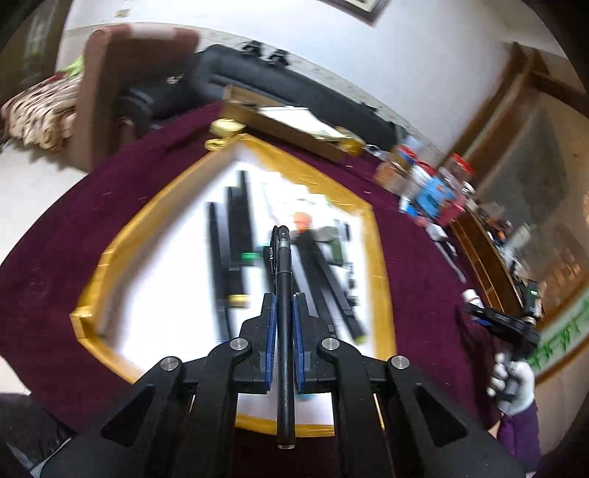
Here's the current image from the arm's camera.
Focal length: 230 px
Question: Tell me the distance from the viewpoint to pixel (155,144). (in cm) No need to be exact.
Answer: 26

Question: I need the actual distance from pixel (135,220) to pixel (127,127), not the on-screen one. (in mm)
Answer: 1268

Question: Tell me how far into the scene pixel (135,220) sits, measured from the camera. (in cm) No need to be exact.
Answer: 14

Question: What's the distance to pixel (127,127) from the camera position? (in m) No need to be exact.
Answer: 0.93

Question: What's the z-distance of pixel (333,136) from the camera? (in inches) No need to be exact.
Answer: 19

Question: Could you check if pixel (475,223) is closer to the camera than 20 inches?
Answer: no

